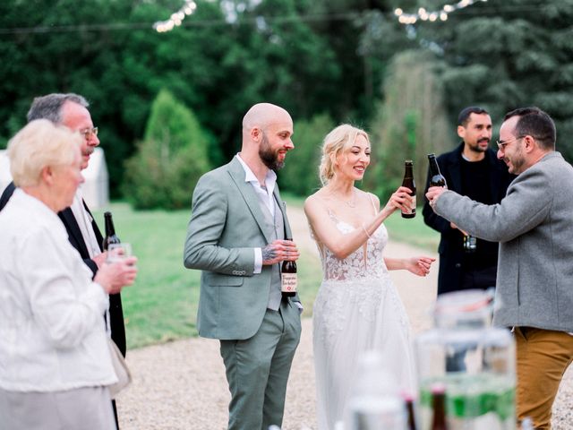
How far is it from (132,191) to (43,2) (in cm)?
1767

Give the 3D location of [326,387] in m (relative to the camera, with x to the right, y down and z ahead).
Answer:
(0.26, 1.13, 4.64)

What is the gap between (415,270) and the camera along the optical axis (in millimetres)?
4715

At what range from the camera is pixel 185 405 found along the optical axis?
6.59 meters

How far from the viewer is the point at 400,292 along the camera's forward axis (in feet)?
38.6

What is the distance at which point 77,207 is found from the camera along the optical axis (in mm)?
3689

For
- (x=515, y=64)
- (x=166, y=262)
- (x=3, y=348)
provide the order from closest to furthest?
(x=3, y=348)
(x=166, y=262)
(x=515, y=64)

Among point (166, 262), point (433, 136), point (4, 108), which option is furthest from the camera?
point (4, 108)

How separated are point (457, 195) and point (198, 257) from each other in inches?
56.7

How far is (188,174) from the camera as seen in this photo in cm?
3659

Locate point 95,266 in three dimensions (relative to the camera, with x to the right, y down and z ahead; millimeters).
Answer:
(-926, 249, 3439)

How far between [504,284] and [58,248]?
234cm

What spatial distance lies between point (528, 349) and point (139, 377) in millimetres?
4836

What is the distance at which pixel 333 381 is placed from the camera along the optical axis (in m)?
4.57

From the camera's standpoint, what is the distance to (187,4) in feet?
43.6

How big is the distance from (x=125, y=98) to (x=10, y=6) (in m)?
9.67

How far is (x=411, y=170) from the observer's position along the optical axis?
15.3 feet

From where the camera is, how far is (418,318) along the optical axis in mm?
9781

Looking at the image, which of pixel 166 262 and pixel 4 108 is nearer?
pixel 166 262

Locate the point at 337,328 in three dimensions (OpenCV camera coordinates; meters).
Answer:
(0.32, 0.73, 4.55)

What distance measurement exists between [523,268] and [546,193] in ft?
1.36

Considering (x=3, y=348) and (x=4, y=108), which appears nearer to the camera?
(x=3, y=348)

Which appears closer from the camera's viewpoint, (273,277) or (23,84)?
(273,277)
